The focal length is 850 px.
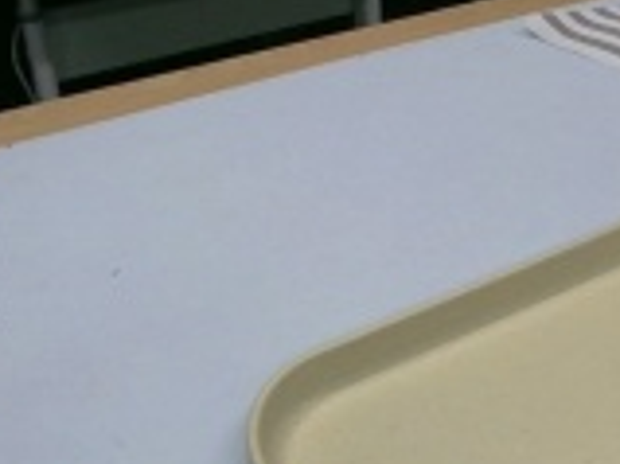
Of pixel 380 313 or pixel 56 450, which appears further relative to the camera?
pixel 380 313

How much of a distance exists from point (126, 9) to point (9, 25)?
25.3 cm

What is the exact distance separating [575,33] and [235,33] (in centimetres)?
132.9

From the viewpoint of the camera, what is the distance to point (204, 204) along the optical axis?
356mm

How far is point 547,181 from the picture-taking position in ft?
1.156

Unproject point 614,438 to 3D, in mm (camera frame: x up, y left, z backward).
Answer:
(-54, -80, -224)

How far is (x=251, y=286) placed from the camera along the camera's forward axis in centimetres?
30.3

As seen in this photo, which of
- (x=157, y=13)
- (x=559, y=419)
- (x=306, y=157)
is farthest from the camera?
(x=157, y=13)

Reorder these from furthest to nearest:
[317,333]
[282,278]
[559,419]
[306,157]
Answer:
[306,157], [282,278], [317,333], [559,419]

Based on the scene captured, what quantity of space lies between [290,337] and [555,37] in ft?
1.054

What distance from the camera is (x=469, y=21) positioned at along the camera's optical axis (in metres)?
0.601

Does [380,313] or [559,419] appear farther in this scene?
[380,313]

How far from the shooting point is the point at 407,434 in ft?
0.764

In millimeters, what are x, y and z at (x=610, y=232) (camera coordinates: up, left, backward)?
(0, -103, -288)

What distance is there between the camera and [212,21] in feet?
5.731

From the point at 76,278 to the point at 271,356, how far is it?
0.293 feet

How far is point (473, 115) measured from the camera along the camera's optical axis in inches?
16.35

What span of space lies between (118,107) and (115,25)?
1291 millimetres

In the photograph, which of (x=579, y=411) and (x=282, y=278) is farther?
(x=282, y=278)

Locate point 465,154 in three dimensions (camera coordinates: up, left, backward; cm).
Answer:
(3.5, -7.1, -37.9)

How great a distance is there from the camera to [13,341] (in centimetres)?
28.5

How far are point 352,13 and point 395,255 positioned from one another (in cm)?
154.2

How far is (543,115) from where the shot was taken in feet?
1.344
